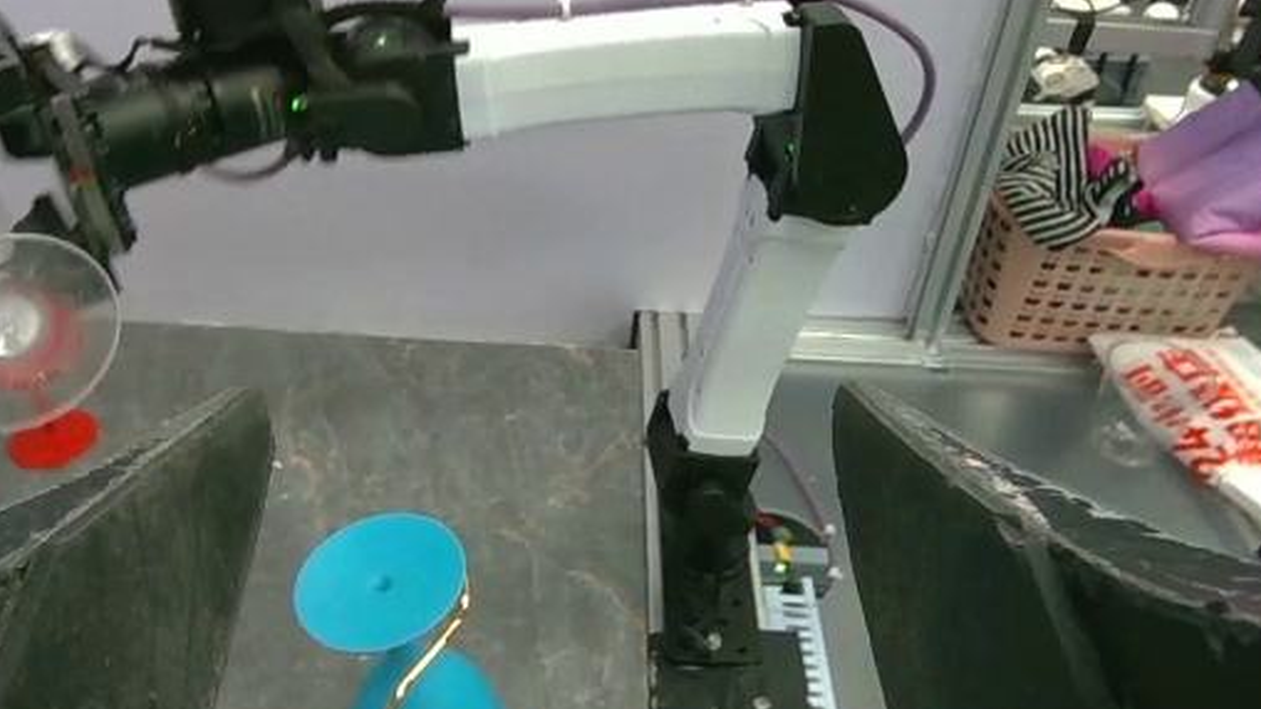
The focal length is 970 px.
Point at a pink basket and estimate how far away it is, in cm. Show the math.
Location: (1031, 296)
Edge pixels: (970, 265), (1222, 320)
Apparent size = √((1222 - 970)² + (320 - 265)²) = 258 px
Physical size ≈ 24.3 cm
Depth = focal length × physical size / apparent size = 970 × 24.3 / 258 = 91.4 cm
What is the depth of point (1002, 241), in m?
0.931
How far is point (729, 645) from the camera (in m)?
0.695
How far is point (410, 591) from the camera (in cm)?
41.4
